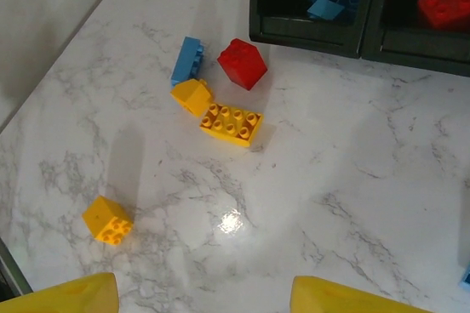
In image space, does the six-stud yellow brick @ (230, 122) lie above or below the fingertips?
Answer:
Above.
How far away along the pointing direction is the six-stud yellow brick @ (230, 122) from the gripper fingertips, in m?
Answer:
0.254 m.
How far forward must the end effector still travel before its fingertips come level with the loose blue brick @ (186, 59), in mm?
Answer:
335 mm.
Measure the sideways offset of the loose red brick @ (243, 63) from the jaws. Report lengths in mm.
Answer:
38 mm to the right.
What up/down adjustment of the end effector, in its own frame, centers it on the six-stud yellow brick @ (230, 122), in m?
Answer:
0.032 m down.
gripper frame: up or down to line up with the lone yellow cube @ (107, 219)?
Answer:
Down.
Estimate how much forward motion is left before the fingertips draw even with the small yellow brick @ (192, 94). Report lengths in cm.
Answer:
29.0 cm.
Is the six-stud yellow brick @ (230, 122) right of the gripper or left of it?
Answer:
Right.
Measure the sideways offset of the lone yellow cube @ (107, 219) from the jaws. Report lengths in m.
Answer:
0.100 m to the left.
